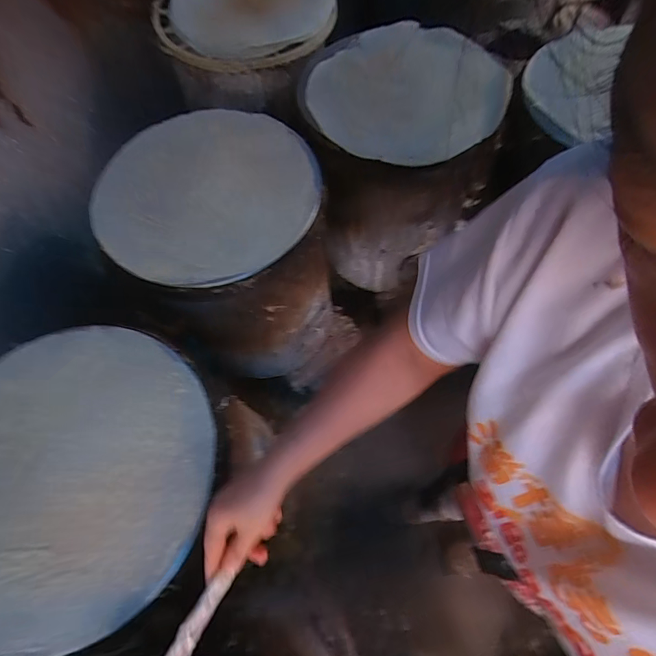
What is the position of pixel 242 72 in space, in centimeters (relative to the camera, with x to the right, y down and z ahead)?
(-18.0, -53.8, 84.2)

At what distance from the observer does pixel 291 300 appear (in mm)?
750

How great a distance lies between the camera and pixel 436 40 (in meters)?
0.757

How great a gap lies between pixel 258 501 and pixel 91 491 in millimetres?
206

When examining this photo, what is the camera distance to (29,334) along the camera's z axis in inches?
32.48

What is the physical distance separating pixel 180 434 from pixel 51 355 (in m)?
0.225

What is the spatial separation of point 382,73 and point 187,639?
873mm

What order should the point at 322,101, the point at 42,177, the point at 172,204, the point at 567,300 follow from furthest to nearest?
1. the point at 42,177
2. the point at 322,101
3. the point at 172,204
4. the point at 567,300

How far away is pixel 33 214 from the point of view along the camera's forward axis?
878 millimetres

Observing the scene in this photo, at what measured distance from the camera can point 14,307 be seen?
2.659 feet

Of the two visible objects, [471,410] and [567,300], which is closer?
[567,300]

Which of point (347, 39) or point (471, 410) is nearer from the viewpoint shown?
point (471, 410)

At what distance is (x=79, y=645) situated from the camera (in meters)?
0.422

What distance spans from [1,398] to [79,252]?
0.566m

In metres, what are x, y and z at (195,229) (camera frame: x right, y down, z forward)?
(-0.211, -0.156, 0.636)

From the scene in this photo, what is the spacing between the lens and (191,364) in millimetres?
544

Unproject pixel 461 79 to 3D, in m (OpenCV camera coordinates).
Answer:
(0.241, -0.449, 0.724)

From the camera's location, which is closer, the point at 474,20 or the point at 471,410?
the point at 471,410

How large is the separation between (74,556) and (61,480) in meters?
0.084

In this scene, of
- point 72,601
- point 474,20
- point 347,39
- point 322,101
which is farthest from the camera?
point 474,20

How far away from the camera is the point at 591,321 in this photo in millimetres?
215

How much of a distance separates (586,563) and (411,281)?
34.51 inches

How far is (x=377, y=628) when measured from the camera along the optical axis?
1107 mm
